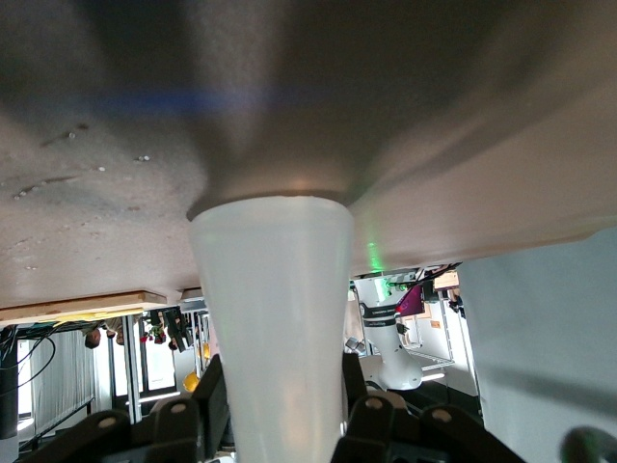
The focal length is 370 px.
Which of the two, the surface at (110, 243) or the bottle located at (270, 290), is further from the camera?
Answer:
The surface at (110, 243).
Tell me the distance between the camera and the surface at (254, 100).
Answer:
2.7 inches.
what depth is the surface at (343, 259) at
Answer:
5.5 inches.
